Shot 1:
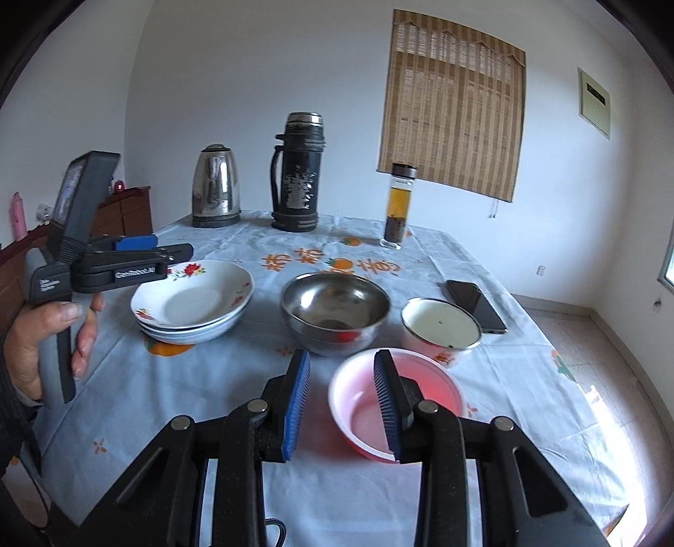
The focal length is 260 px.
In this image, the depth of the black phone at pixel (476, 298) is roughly 44.4 cm.
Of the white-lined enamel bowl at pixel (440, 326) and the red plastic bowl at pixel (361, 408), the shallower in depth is the red plastic bowl.
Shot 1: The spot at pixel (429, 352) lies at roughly 26.5 cm from the camera.
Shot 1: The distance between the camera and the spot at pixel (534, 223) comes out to 177.8 cm.
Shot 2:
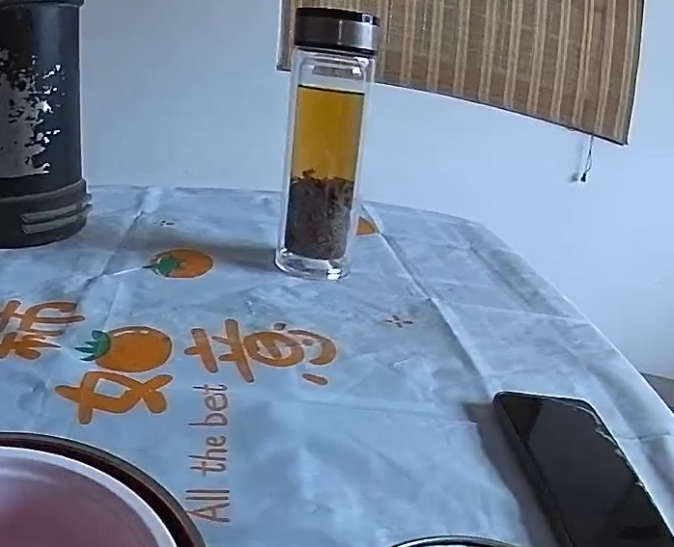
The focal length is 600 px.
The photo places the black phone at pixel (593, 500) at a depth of 27.0 cm.
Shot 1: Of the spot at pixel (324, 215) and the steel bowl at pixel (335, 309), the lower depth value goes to the steel bowl at pixel (335, 309).
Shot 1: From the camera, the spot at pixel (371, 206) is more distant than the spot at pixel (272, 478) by 174.1 cm.
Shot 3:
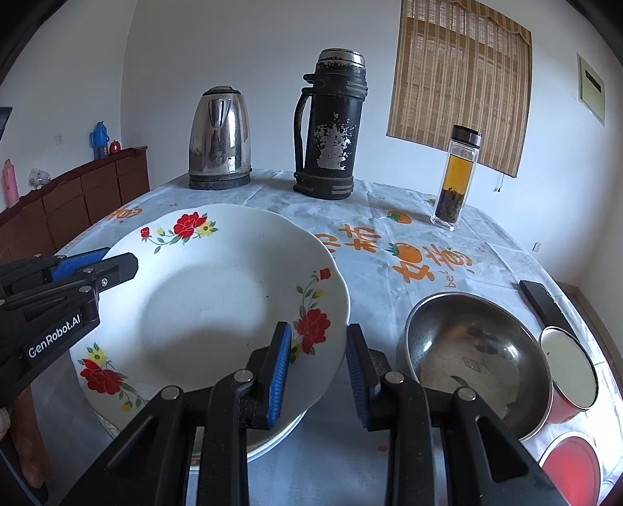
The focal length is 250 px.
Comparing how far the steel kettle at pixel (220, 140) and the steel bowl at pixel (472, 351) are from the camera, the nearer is the steel bowl.
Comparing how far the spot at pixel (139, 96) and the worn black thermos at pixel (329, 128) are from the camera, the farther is the spot at pixel (139, 96).
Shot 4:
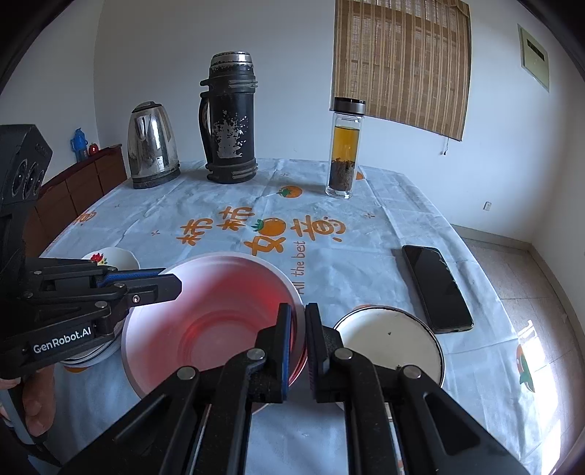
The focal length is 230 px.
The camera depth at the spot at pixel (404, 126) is 143.7 cm.
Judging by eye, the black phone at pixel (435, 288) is 26.5 cm from the camera.
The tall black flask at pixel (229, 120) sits 42.8 cm from the camera.
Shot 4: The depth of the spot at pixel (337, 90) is 137.1 cm.
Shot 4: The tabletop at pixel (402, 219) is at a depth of 41.9 cm.
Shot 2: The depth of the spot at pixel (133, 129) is 170.0 cm.
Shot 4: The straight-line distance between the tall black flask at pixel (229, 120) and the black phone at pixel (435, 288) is 51.1 cm.
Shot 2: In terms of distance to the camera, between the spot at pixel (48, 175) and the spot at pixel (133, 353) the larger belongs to the spot at pixel (48, 175).
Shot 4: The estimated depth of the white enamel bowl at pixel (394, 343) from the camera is 19.7 cm.
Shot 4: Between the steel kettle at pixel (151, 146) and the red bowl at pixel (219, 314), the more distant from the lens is the steel kettle.
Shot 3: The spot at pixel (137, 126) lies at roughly 172.0 cm from the camera.
